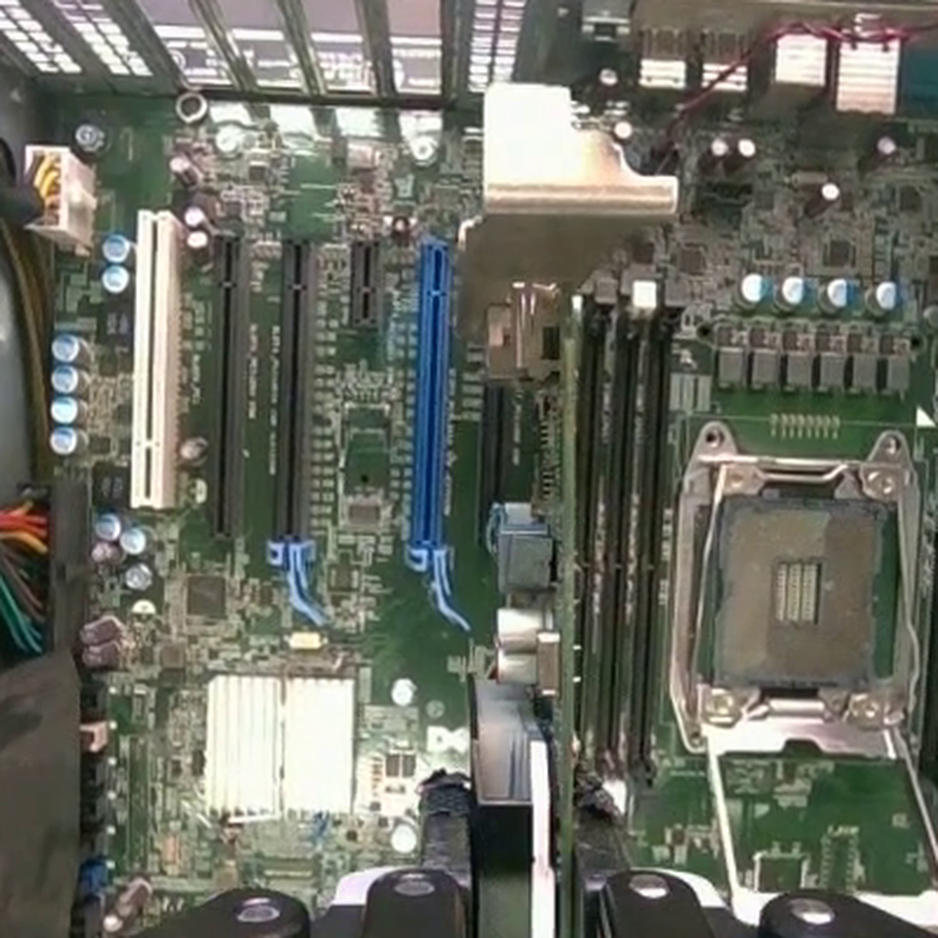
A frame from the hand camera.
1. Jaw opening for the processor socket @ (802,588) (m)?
0.076
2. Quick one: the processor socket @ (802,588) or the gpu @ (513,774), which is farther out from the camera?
processor socket
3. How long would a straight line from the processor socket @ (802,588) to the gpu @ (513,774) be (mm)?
178
